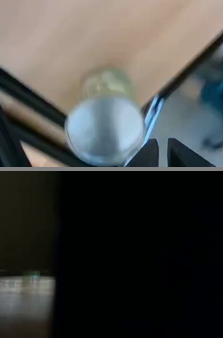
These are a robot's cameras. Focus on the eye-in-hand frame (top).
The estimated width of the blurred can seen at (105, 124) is 6.6 centimetres.
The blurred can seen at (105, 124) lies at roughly 17.3 centimetres from the camera.
